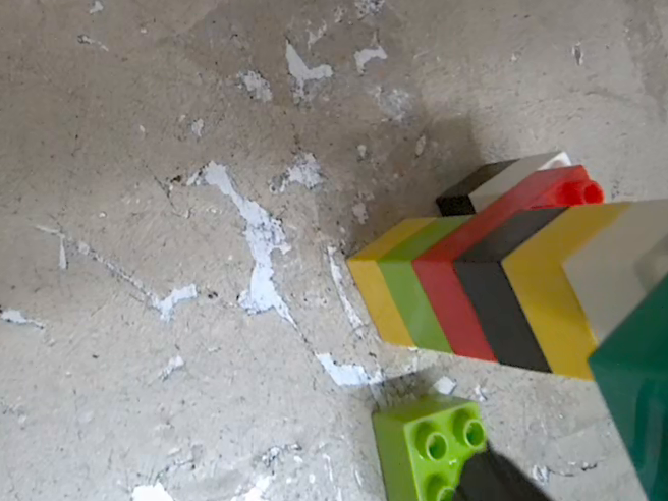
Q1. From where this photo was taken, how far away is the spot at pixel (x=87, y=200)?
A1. Roughly 0.218 m.

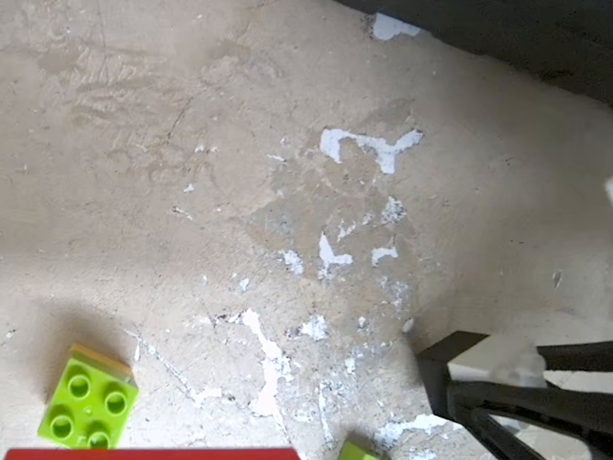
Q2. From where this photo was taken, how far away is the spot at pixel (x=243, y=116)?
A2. Roughly 0.244 m.

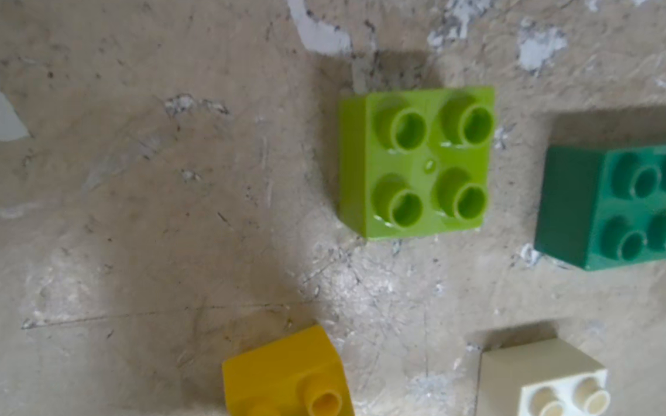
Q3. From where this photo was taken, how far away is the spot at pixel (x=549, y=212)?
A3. Roughly 0.132 m.

